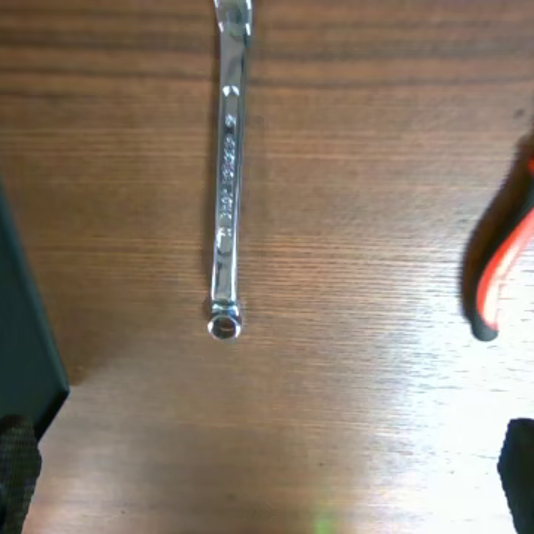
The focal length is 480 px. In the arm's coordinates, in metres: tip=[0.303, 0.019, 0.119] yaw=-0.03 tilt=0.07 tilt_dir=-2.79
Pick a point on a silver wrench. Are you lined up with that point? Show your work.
Silver wrench: at (232, 160)
Spot straight below the gripper: (289, 217)
Offset right in the image ≈ -0.024 m
Offset up in the image ≈ 0.024 m
Image right, in the arm's axes = (cos(yaw), sin(yaw)) = (cos(-0.03), sin(-0.03)) = (1.000, -0.030)
Image up, in the arm's axes = (-sin(yaw), cos(yaw)) = (0.030, 1.000)
Move = offset right × image right + offset up × image up = -0.024 × (1.000, -0.030) + 0.024 × (0.030, 1.000) = (-0.023, 0.025) m
New position = tip + move = (0.303, 0.019) + (-0.023, 0.025) = (0.280, 0.044) m
Length of the move = √((-0.023)² + 0.025²) = 0.034 m
Lined up (within 0.02 m)? 0.034 ≥ 0.02, so no
